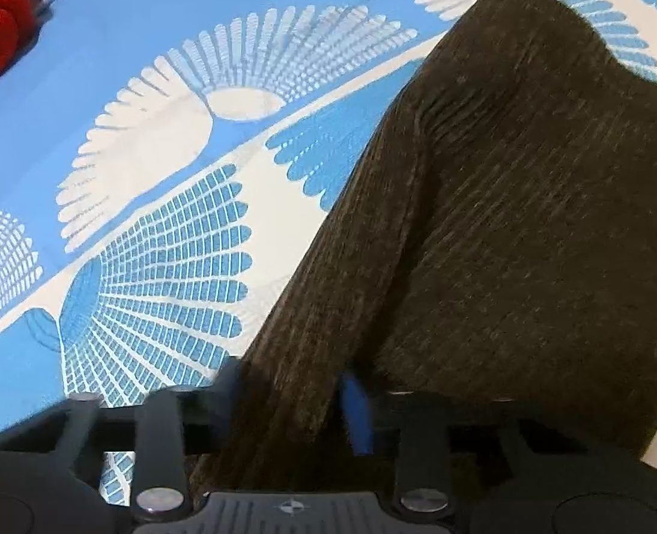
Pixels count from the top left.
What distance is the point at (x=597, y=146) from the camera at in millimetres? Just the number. 170
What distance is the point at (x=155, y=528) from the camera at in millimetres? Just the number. 49
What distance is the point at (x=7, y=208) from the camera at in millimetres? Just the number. 317
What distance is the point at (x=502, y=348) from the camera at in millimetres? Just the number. 150
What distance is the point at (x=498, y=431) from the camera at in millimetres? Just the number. 78
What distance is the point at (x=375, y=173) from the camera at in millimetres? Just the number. 167
